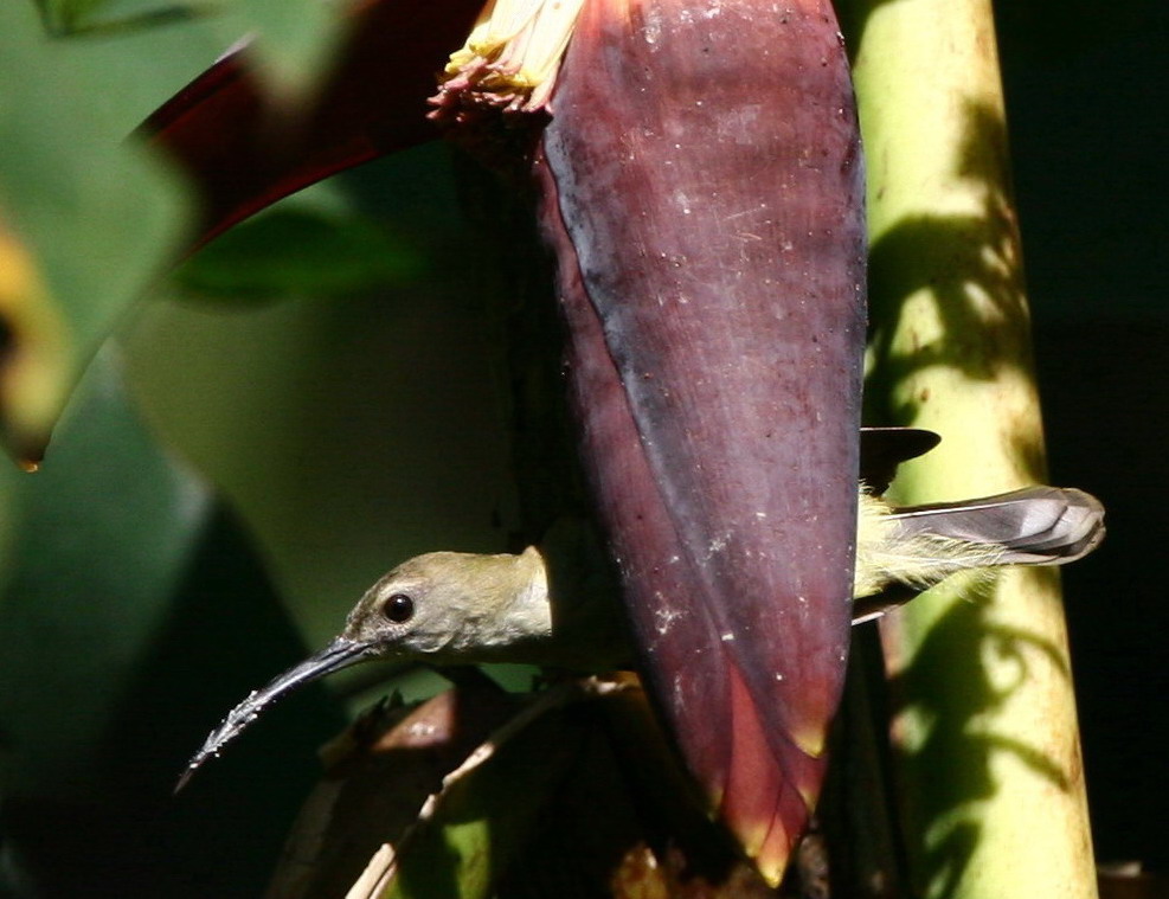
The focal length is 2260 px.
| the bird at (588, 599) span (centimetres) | 12.5 |
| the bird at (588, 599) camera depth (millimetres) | 303 |
